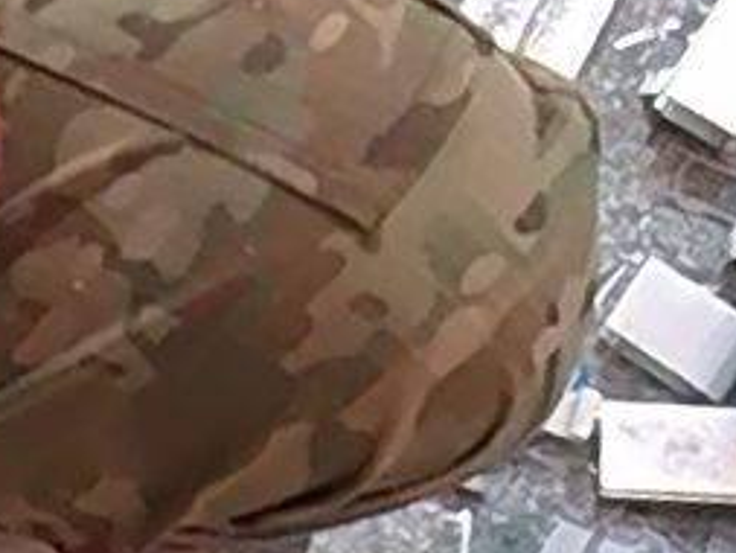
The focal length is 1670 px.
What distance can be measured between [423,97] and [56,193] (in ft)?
0.276

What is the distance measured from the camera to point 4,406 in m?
0.381

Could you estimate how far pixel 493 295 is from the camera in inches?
14.38

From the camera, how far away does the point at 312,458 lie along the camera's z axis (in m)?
0.374

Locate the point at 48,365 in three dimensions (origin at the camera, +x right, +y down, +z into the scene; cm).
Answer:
(-7.2, 2.0, 37.5)

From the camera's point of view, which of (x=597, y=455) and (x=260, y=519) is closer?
(x=260, y=519)

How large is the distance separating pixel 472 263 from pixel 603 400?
0.423 metres

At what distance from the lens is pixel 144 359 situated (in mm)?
368

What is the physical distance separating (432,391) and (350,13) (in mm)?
89

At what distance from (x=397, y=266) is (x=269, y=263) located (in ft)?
0.090

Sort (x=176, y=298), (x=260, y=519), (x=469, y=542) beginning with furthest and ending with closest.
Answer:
(x=469, y=542) → (x=260, y=519) → (x=176, y=298)

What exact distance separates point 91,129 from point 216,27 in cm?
3.7

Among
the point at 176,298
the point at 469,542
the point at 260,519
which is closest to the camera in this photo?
the point at 176,298

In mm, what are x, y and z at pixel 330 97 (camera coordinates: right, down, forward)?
(-8, -39, 367)

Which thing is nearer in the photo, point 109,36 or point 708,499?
point 109,36

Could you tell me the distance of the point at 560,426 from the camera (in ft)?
2.531

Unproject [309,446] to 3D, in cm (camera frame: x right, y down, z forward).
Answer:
(-1.3, 3.8, 37.2)

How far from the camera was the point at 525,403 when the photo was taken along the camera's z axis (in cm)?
37.8

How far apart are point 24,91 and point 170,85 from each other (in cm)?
3.5

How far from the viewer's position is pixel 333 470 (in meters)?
0.378

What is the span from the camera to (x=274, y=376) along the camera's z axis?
14.28 inches

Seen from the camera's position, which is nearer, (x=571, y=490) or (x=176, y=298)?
(x=176, y=298)

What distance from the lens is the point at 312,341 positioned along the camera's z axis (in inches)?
14.15
